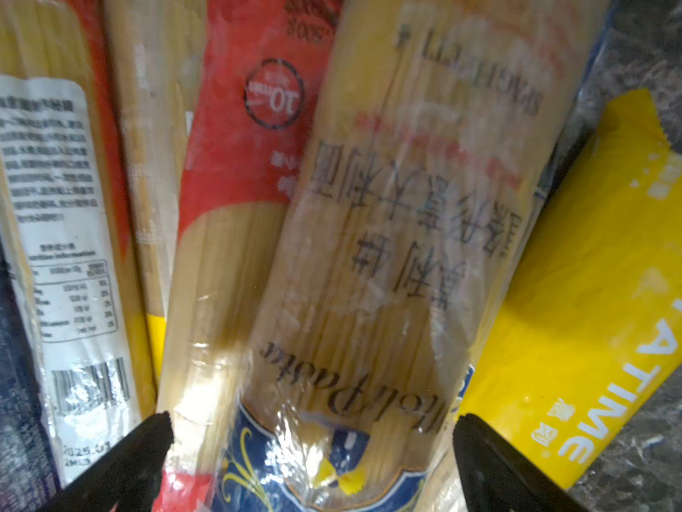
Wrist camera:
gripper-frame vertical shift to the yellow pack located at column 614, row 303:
0.022 m up.
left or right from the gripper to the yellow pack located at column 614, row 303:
Right.
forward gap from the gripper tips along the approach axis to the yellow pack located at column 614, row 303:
0.036 m.
